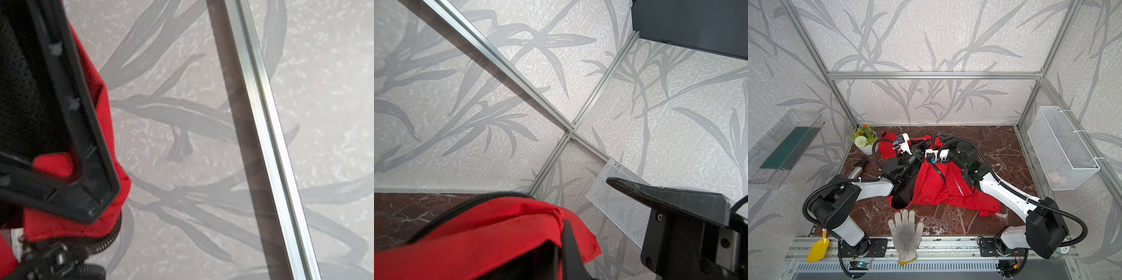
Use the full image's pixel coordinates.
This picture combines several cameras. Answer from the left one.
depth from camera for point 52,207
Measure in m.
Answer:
0.096
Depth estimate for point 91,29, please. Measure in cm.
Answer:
58.7
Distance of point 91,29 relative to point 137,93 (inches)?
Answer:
5.3
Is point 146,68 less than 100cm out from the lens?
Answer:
yes
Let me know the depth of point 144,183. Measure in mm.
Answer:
539
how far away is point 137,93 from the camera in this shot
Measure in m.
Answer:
0.560
